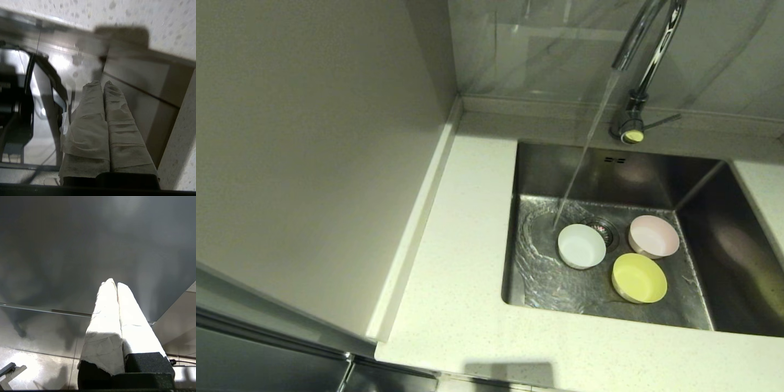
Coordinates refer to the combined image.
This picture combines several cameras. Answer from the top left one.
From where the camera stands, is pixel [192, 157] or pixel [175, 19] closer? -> pixel [175, 19]
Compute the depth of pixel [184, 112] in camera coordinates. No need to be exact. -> 8 in
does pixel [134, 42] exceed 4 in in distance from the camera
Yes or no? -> yes
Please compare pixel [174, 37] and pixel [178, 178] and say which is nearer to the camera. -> pixel [174, 37]
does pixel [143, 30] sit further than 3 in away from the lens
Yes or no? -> yes
